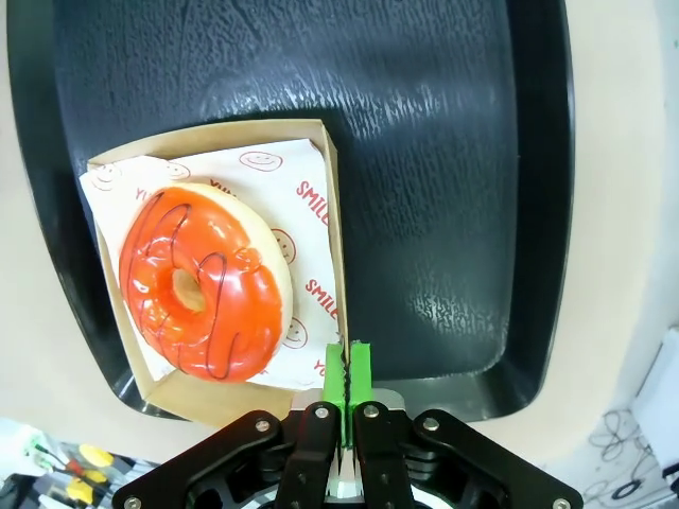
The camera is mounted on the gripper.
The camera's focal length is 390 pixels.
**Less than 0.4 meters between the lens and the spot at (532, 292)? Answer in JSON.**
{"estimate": true}

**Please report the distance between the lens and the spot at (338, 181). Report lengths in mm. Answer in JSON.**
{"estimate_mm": 179}

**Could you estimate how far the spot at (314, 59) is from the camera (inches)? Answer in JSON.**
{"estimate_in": 6.1}

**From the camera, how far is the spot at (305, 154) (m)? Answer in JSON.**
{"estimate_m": 0.140}

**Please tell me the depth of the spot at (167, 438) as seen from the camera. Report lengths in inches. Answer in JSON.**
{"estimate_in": 11.5}

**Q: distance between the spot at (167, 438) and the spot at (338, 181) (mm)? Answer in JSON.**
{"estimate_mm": 272}

